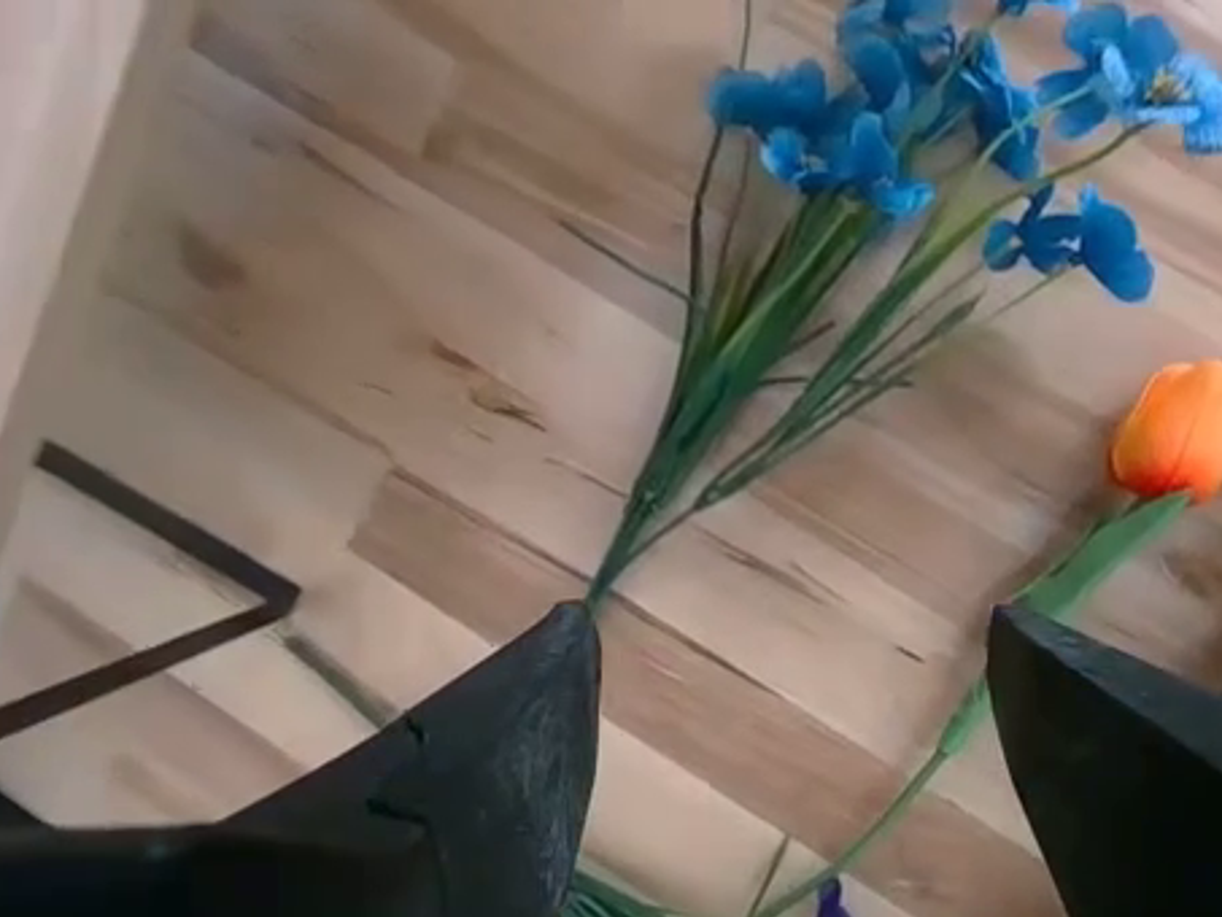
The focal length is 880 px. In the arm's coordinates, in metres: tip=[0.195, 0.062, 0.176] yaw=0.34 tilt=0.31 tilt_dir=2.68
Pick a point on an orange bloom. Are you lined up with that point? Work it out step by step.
Orange bloom: at (1174, 427)
Where the gripper would land: (882, 465)
Gap right in the picture: about 0.083 m
Gap up in the picture: about 0.016 m
Picture right, in the arm's axes = (cos(yaw), sin(yaw)) = (cos(0.34), sin(0.34)) = (0.943, 0.333)
Picture up, in the arm's axes = (-sin(yaw), cos(yaw)) = (-0.333, 0.943)
Move = gap right * picture right + gap up * picture up = 0.083 * (0.943, 0.333) + 0.016 * (-0.333, 0.943) = (0.073, 0.043) m
Goal = tip + move = (0.195, 0.062) + (0.073, 0.043) = (0.268, 0.105) m
Distance to move = sqrt(0.073^2 + 0.043^2) = 0.085 m
Lined up (within 0.02 m)? 0.085 >= 0.02, so no
